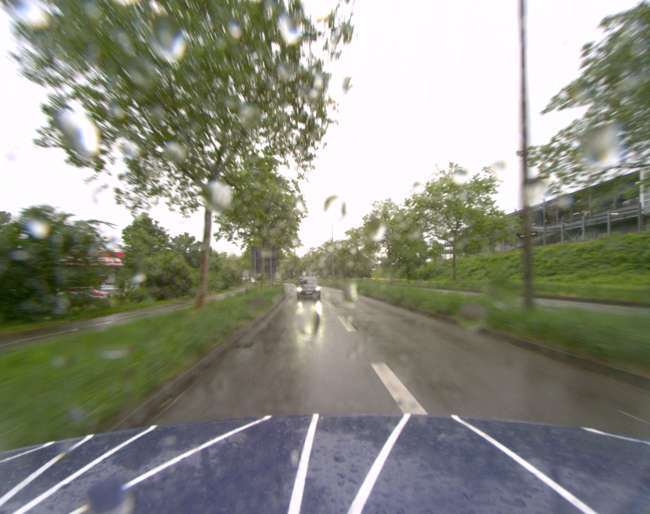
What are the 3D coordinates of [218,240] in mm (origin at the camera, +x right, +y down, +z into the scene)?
(-9589, -1414, 24160)

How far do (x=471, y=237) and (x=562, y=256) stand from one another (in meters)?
20.7

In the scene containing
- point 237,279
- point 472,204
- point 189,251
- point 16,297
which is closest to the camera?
point 16,297

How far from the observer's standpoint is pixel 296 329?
8584mm

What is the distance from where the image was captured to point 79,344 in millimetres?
5855

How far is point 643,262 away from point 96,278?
4108cm

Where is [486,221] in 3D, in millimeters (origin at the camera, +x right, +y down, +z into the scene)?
(12993, -2823, 22559)

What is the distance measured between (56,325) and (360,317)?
11.9 meters

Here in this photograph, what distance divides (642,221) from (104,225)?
86.6 metres

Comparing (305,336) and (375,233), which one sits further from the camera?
(375,233)

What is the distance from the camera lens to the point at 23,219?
10191 mm

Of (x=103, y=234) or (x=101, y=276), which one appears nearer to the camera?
(x=101, y=276)

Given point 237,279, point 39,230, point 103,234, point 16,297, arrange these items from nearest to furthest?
point 16,297 → point 39,230 → point 103,234 → point 237,279

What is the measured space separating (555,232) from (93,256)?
9441 centimetres

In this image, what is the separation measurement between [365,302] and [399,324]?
704 cm

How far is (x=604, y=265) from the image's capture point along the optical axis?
28653mm

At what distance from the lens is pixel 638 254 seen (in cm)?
2688

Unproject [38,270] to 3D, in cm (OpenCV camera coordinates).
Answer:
(-1112, 54, 1009)

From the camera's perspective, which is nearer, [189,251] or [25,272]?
[25,272]

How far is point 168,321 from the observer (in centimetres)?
821

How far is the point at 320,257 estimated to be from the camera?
75280 millimetres

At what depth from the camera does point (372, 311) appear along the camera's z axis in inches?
457

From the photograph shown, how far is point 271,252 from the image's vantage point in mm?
30549
